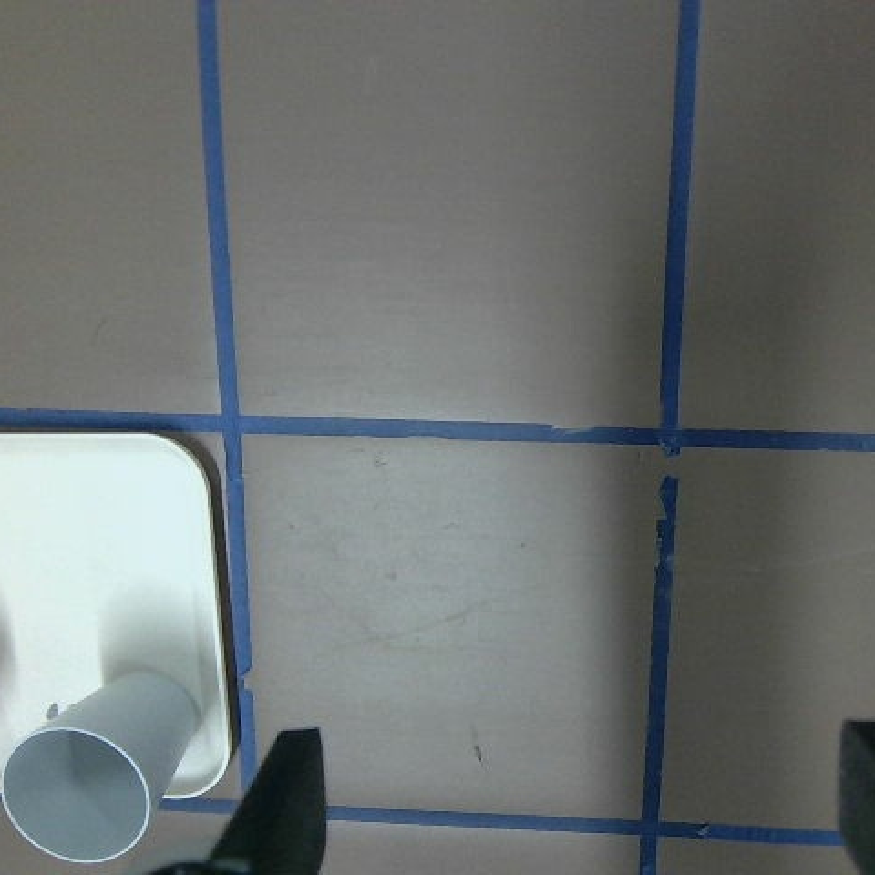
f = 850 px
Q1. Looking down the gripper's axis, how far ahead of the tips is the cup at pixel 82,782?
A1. 288 millimetres.

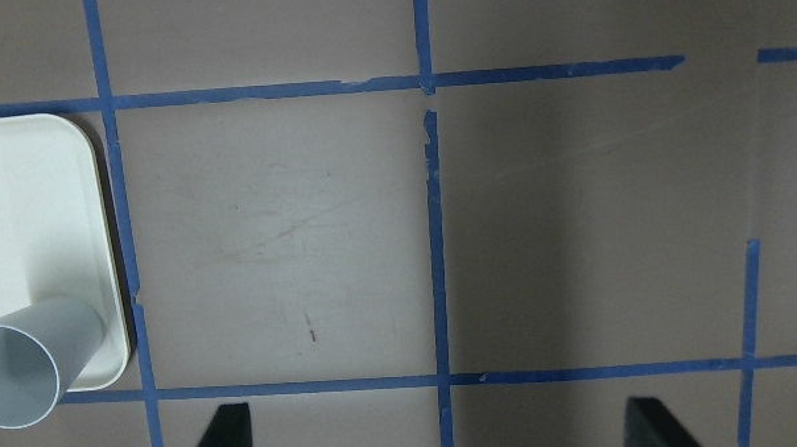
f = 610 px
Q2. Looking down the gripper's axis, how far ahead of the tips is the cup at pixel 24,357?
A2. 293 millimetres.

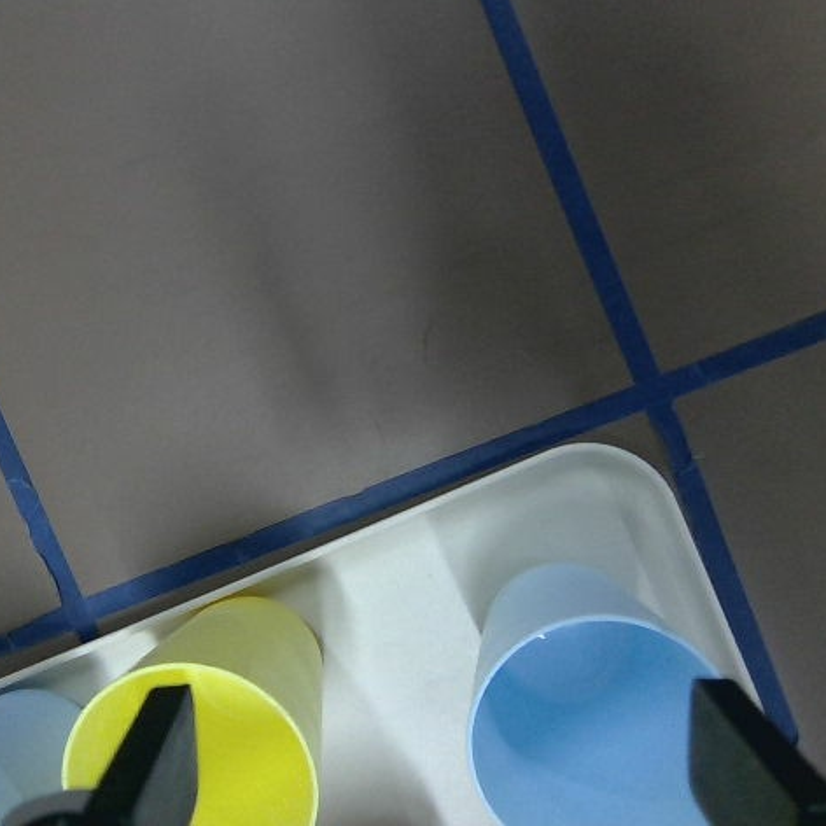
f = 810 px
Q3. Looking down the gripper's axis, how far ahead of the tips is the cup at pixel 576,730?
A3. 79 millimetres.

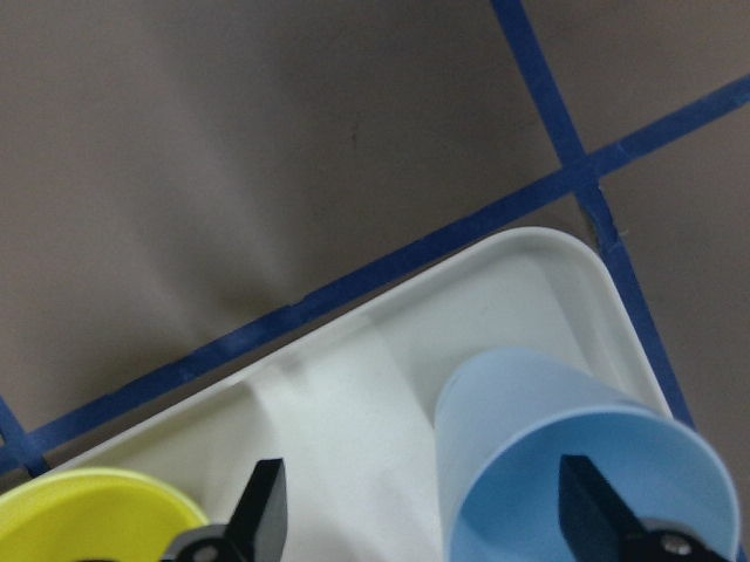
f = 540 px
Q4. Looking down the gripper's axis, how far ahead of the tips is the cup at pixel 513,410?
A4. 21 millimetres.

